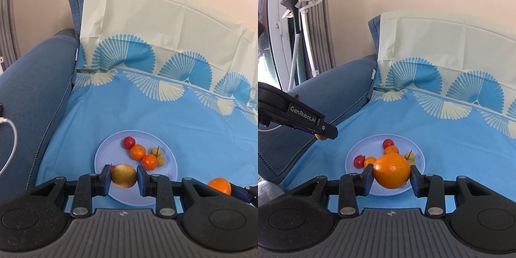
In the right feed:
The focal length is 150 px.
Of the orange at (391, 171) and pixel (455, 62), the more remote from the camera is pixel (455, 62).
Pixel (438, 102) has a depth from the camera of 56.2 centimeters.
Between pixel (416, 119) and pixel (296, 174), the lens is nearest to pixel (296, 174).
